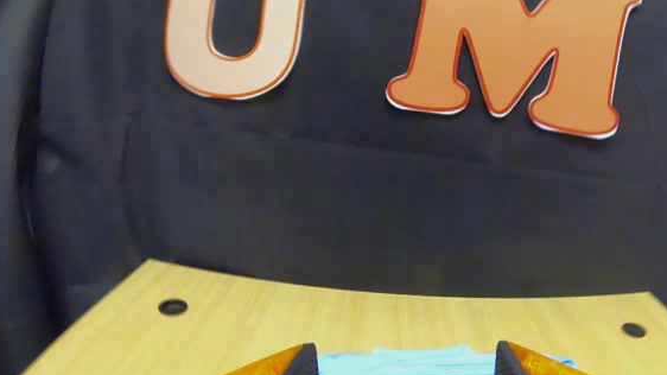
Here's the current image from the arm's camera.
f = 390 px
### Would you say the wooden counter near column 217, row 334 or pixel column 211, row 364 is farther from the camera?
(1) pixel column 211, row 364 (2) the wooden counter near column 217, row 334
(2)

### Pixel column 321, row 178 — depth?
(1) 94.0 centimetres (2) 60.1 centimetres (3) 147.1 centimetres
(2)

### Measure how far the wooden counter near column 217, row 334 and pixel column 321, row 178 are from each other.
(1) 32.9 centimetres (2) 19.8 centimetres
(1)

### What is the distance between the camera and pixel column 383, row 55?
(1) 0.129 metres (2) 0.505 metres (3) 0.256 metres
(2)

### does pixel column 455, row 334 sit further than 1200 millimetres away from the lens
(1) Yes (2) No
(2)

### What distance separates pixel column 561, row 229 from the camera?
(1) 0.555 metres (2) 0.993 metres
(1)

